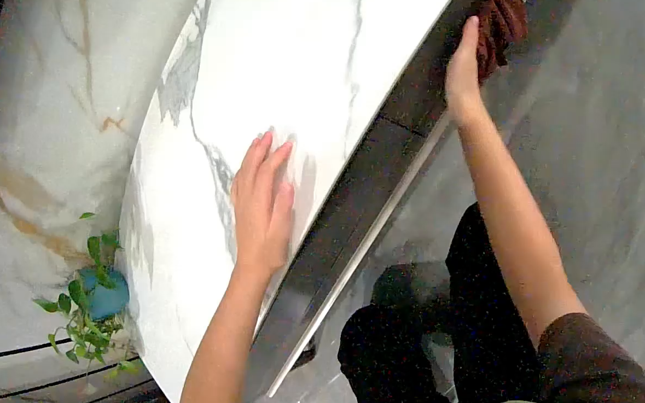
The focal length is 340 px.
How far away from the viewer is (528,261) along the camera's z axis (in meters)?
0.281

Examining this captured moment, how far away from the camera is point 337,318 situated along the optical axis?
0.822 m

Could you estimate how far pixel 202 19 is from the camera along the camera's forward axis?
1.441 ft

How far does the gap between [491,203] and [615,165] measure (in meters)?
0.394

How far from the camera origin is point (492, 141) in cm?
31.8

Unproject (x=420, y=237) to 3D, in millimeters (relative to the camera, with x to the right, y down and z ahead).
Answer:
(208, 78, 694)

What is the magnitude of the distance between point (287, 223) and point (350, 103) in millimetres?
126

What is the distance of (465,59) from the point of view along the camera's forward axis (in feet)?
1.002

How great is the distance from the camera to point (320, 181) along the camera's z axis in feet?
1.059

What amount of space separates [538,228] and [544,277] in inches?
2.07

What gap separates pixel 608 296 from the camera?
1.494 ft

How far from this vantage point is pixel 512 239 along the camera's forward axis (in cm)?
29.9

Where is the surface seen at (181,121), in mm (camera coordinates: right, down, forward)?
(-212, -111, 455)

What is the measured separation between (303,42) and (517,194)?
0.914 feet

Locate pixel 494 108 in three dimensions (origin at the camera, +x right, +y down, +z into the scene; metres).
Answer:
(0.338, -0.188, 0.590)

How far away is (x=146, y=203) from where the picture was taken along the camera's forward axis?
0.528 m

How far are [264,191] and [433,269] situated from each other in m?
0.454
